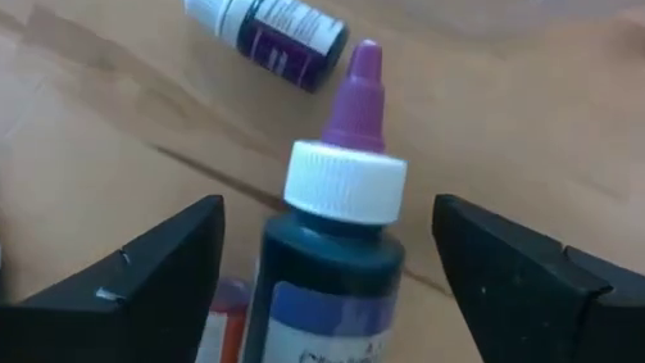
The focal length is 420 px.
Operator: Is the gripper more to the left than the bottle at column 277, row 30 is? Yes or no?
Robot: No
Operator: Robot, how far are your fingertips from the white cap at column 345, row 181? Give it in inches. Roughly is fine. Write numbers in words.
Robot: One inch
